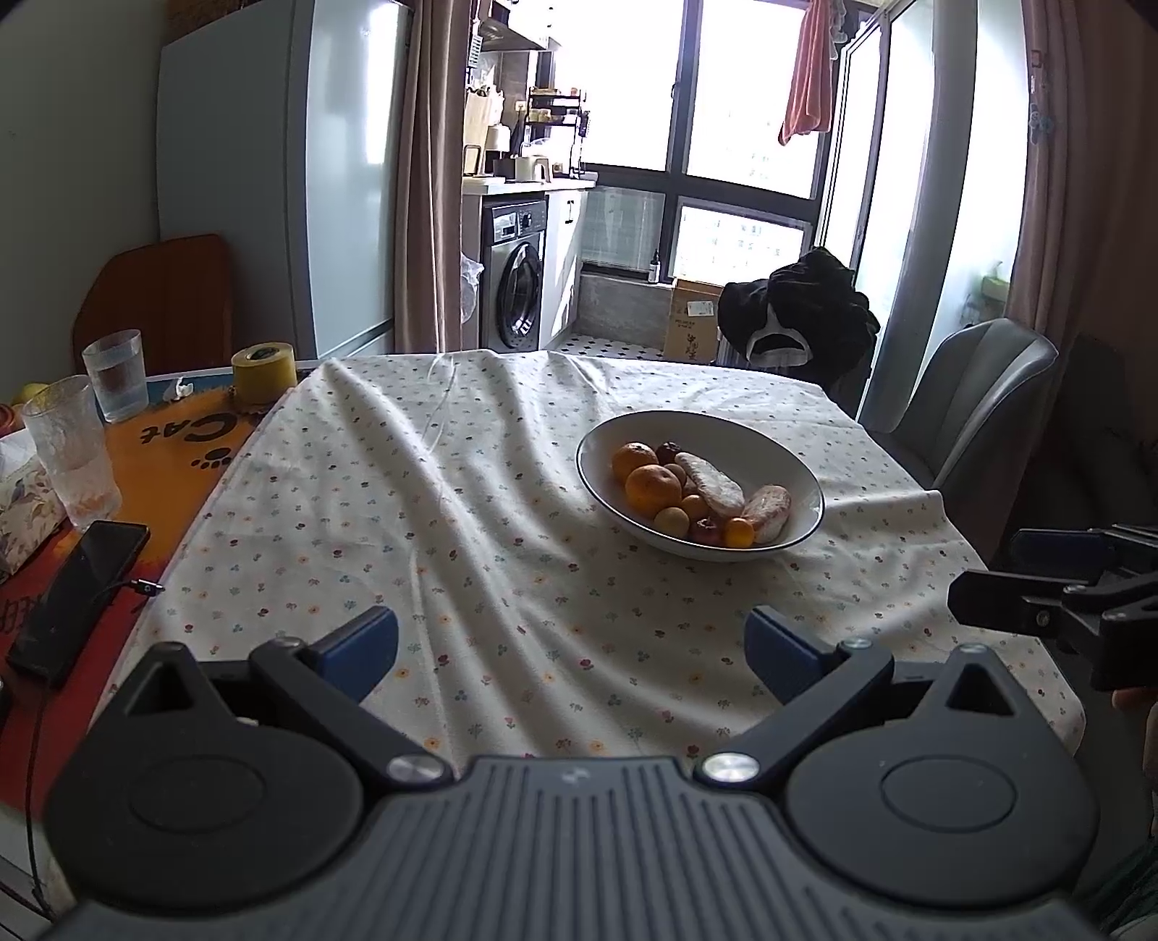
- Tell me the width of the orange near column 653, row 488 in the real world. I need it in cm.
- About 4.1cm.
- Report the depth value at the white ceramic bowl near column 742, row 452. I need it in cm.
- That's 49.2cm.
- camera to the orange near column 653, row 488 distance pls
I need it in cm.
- I'd say 40.7cm.
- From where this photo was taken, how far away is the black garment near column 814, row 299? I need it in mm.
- It's roughly 1269mm from the lens.
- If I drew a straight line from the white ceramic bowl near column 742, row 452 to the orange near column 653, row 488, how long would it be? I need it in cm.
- Roughly 13.5cm in a straight line.
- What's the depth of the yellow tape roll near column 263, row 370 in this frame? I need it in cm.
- The camera is 53.9cm from the yellow tape roll near column 263, row 370.
